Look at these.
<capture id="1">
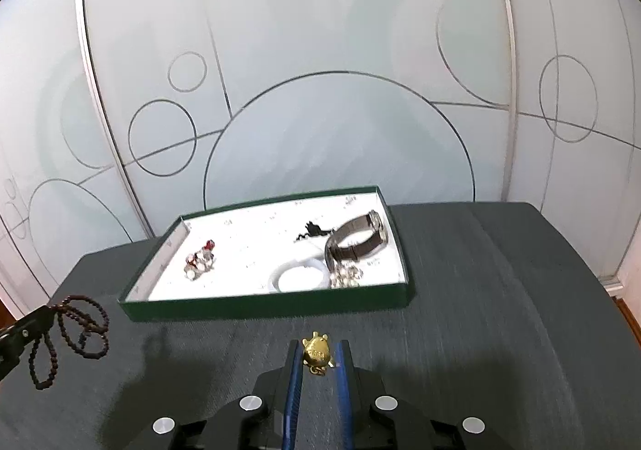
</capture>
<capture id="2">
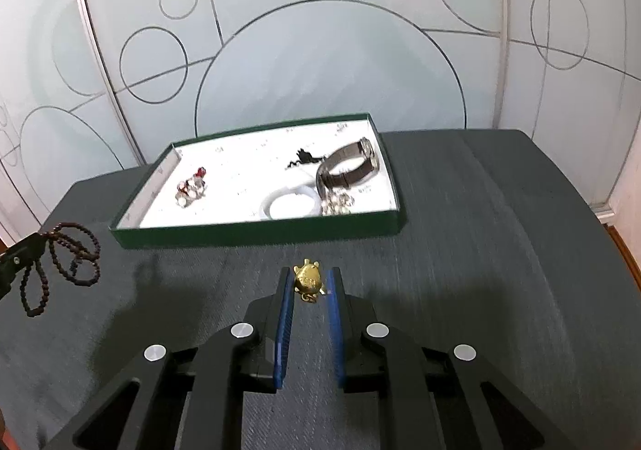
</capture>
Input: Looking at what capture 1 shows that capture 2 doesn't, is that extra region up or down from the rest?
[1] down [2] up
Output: 2
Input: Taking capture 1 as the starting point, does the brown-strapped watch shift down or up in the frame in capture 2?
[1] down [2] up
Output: 2
